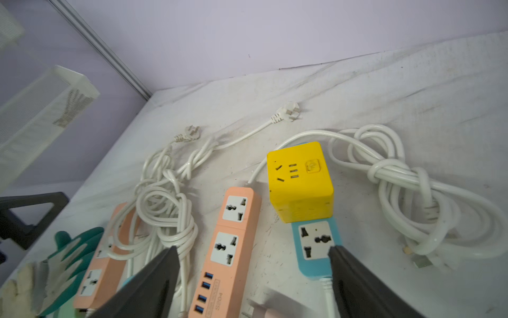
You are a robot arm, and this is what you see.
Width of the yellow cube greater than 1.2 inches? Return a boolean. true
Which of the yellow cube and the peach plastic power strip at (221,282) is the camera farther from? The peach plastic power strip lies farther out.
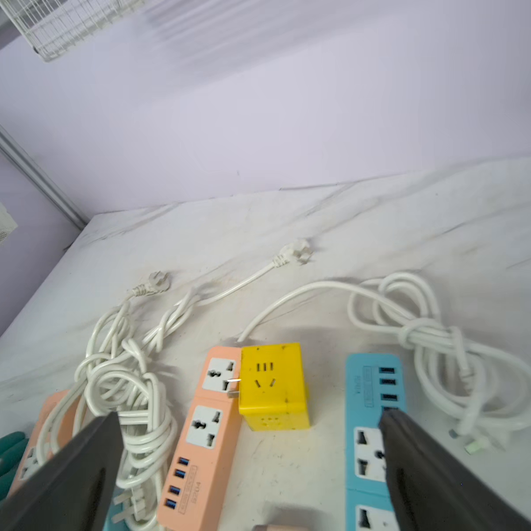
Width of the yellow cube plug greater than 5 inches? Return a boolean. false
